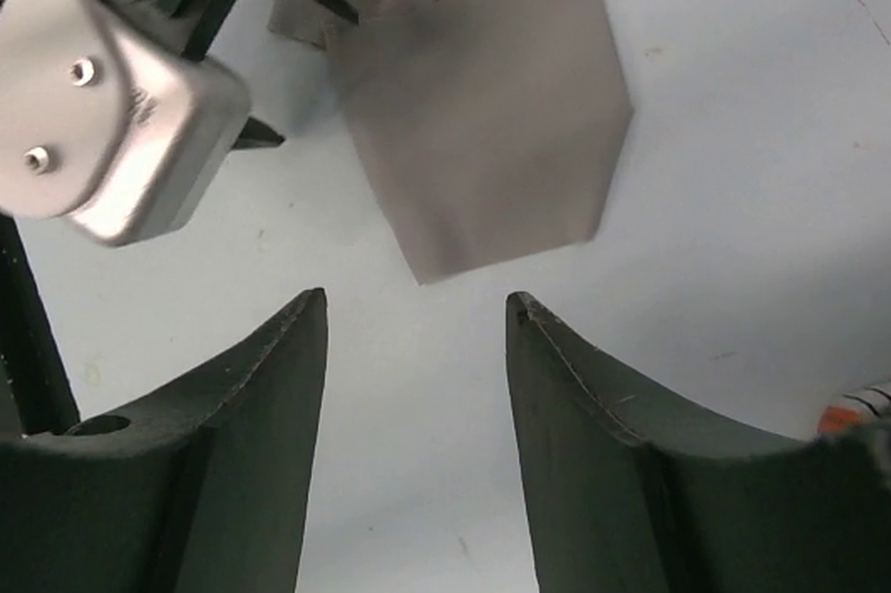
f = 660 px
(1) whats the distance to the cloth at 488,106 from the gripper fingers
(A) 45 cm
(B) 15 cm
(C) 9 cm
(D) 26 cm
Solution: B
